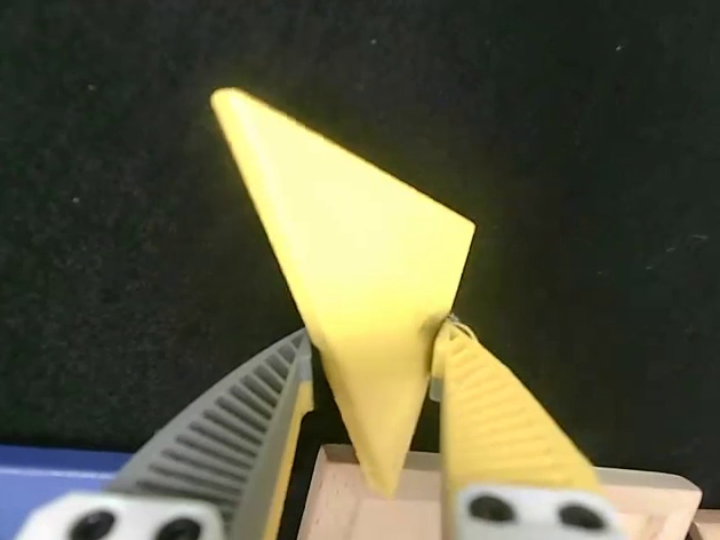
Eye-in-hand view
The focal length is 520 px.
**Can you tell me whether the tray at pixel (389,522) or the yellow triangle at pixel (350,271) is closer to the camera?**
the yellow triangle

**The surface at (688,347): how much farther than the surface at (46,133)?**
4.3 centimetres behind.

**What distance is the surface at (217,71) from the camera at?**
Somewhere near 10.2 centimetres.

